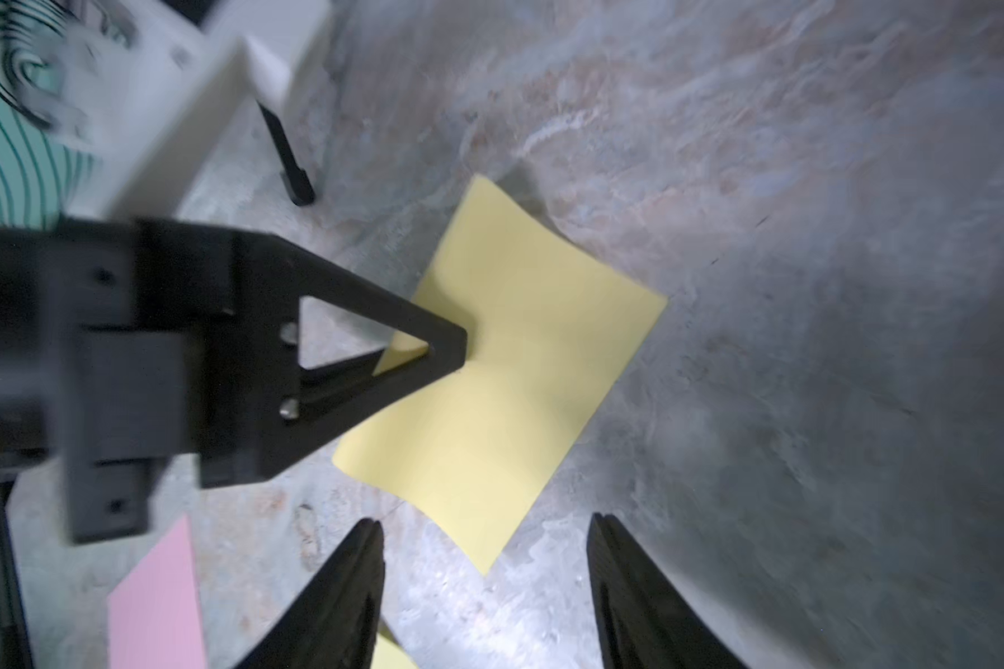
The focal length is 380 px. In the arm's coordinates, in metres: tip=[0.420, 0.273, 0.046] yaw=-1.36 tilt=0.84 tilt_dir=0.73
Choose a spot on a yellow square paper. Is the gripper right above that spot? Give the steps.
Yellow square paper: pixel (467, 448)
Spot straight below the gripper: (543, 512)
Offset right in the picture ≈ -0.032 m
Offset up in the picture ≈ 0.020 m
Picture right, in the arm's axes = (cos(yaw), sin(yaw)) = (cos(-1.36), sin(-1.36)) = (0.209, -0.978)
Picture up, in the arm's axes = (-sin(yaw), cos(yaw)) = (0.978, 0.209)
Move = offset right × picture right + offset up × picture up = -0.032 × (0.209, -0.978) + 0.020 × (0.978, 0.209) = (0.013, 0.035) m
Goal = tip + move = (0.420, 0.273) + (0.013, 0.035) = (0.433, 0.308) m
Distance to move = √(0.013² + 0.035²) = 0.037 m
Lined up (within 0.02 m)? 0.037 ≥ 0.02, so no
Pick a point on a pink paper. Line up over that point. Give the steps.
Pink paper: pixel (154, 609)
Spot straight below the gripper: (543, 512)
Offset right in the picture ≈ -0.277 m
Offset up in the picture ≈ -0.084 m
Picture right, in the arm's axes = (cos(yaw), sin(yaw)) = (cos(-1.36), sin(-1.36)) = (0.209, -0.978)
Picture up, in the arm's axes = (-sin(yaw), cos(yaw)) = (0.978, 0.209)
Move = offset right × picture right + offset up × picture up = -0.277 × (0.209, -0.978) + (-0.084) × (0.978, 0.209) = (-0.140, 0.253) m
Goal = tip + move = (0.420, 0.273) + (-0.140, 0.253) = (0.280, 0.526) m
Distance to move = √((-0.140)² + 0.253²) = 0.289 m
Lined up before the move (within 0.02 m)? 0.289 ≥ 0.02, so no
